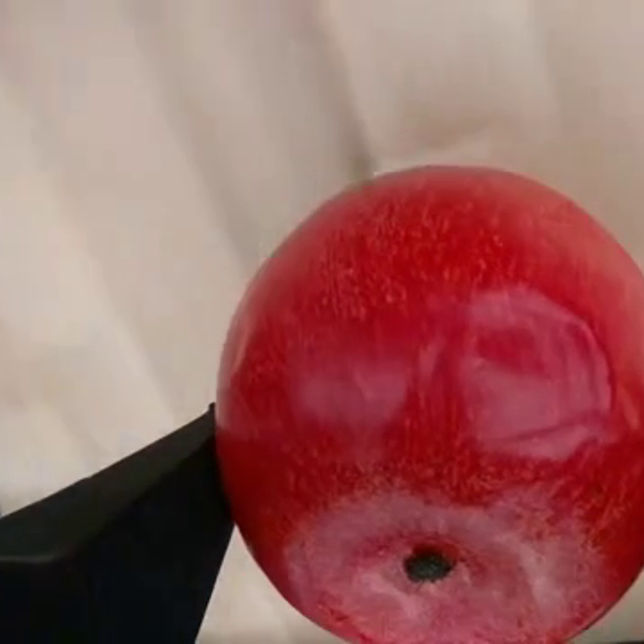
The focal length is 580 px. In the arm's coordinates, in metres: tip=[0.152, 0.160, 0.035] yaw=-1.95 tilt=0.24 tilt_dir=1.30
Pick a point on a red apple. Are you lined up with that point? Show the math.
Red apple: pixel (448, 403)
Where the gripper would land: (452, 422)
Offset right in the image ≈ 0.003 m
Offset up in the image ≈ 0.022 m
Image right, in the arm's axes = (cos(yaw), sin(yaw)) = (cos(-1.95), sin(-1.95)) = (-0.370, -0.929)
Image up, in the arm's axes = (-sin(yaw), cos(yaw)) = (0.929, -0.370)
Move = offset right * image right + offset up * image up = 0.003 * (-0.370, -0.929) + 0.022 * (0.929, -0.370) = (0.019, -0.011) m
Target = tip + move = (0.152, 0.160) + (0.019, -0.011) = (0.171, 0.149) m
Distance to move = sqrt(0.019^2 + (-0.011)^2) = 0.022 m
Lined up (within 0.02 m)? 0.022 >= 0.02, so no
